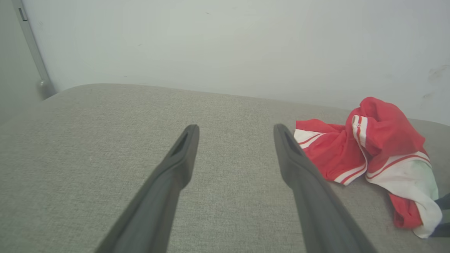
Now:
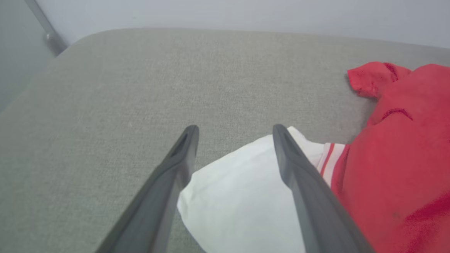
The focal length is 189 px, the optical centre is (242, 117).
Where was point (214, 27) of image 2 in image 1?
[194, 89]
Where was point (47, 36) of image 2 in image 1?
[41, 82]
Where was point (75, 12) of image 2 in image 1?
[73, 66]
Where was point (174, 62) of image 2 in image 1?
[145, 112]
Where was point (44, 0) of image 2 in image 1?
[48, 54]
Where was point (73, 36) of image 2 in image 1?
[64, 85]
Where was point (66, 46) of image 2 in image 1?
[56, 92]
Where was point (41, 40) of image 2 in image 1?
[34, 85]
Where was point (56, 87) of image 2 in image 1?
[35, 123]
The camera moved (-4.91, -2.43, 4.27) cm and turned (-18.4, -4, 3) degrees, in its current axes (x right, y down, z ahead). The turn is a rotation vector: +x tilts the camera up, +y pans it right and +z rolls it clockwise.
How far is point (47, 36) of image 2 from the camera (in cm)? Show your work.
Match in image 1: (41, 82)
Lens distortion: too large to triangulate
Estimated depth ~ 54.2 cm
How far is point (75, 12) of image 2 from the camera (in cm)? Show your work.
Match in image 1: (73, 66)
Lens distortion: too large to triangulate
Estimated depth ~ 52.7 cm
